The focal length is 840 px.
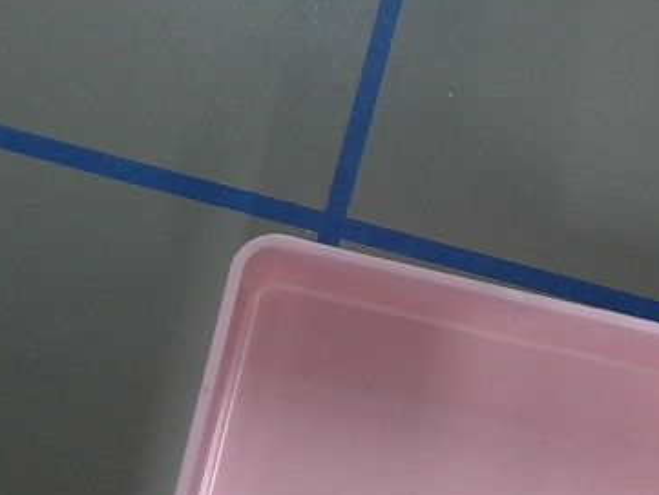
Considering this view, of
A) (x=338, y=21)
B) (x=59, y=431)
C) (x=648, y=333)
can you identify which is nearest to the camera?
(x=648, y=333)

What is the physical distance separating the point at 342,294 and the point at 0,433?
6.20 inches

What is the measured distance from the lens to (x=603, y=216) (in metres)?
0.40

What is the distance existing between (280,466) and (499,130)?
7.22 inches

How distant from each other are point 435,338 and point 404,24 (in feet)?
0.49

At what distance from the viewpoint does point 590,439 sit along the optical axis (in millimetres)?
384

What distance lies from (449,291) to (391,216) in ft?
0.32

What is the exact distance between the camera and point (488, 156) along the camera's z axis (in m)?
0.40

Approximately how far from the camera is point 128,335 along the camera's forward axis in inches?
14.64

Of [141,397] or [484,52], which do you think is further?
[484,52]

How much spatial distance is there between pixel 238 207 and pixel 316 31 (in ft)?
0.30

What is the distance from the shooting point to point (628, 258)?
1.303 feet

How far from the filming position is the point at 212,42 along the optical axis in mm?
388

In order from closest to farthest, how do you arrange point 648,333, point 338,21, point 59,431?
point 648,333
point 59,431
point 338,21

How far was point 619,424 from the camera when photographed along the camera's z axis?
38.6 centimetres

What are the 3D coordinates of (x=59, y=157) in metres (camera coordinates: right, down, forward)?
(-0.120, -0.040, 0.376)

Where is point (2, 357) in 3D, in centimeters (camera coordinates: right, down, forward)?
(-14.1, 4.7, 36.7)

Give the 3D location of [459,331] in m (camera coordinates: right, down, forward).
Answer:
(0.058, 0.038, 0.382)

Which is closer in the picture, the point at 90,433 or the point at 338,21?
the point at 90,433

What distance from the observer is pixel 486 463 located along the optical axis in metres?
0.38

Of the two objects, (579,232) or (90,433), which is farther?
(579,232)

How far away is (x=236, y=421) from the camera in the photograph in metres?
0.37

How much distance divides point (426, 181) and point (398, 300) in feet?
0.23
